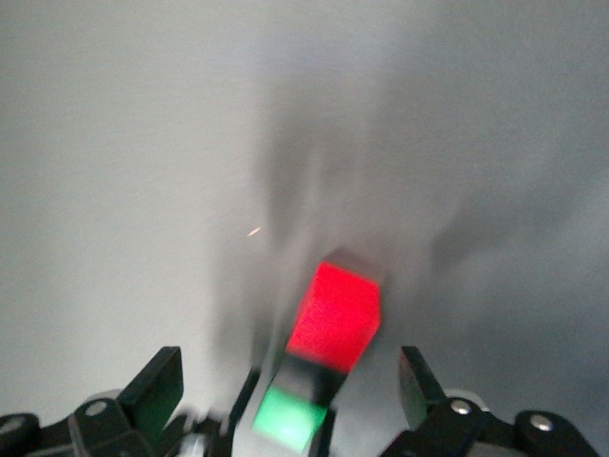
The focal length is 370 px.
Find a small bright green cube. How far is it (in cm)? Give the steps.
Position in the image: (288, 419)
Opposite edges: (260, 406), (315, 431)
Apparent size = sqrt((315 - 260)^2 + (431 - 406)^2) = 60 px
True size ≈ 3.2 cm
Distance from the camera = focal length * true size / apparent size = 370 * 3.2 / 60 = 19.7 cm
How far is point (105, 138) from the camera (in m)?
0.20
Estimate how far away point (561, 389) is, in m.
0.20
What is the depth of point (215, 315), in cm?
22.8
